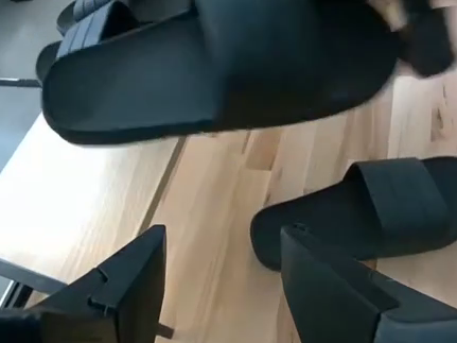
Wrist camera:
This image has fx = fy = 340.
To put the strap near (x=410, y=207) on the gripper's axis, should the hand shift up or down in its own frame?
down

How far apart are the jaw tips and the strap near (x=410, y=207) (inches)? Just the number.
11.5

